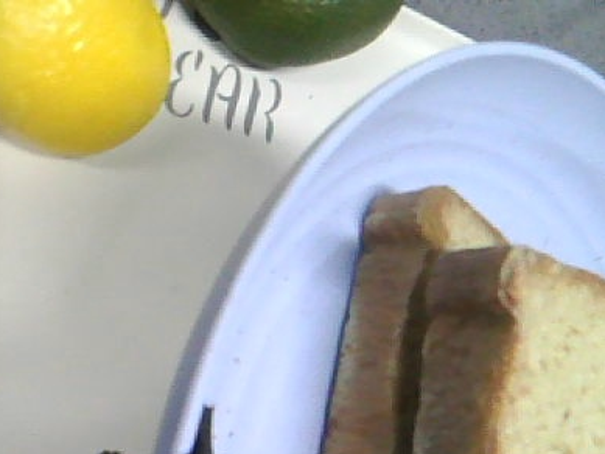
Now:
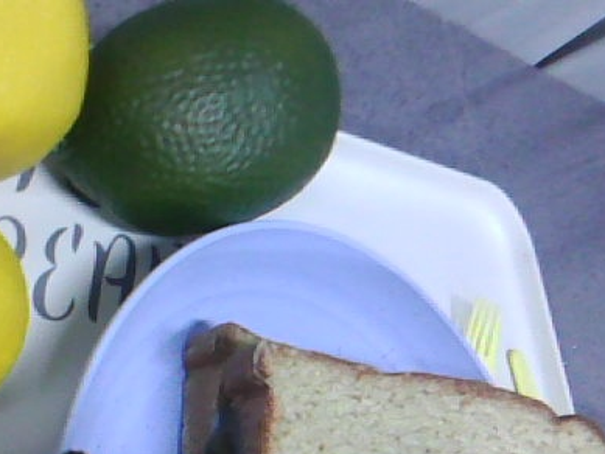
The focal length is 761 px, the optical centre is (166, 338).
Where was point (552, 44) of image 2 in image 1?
out of view
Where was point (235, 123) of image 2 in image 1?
out of view
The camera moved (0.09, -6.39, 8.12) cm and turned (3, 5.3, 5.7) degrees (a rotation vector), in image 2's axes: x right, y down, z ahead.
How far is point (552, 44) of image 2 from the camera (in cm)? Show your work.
Same point in image 1: out of view, so can't triangulate
Depth ≈ 49.3 cm
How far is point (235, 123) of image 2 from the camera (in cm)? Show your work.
Same point in image 1: out of view, so can't triangulate
Depth ≈ 20.2 cm
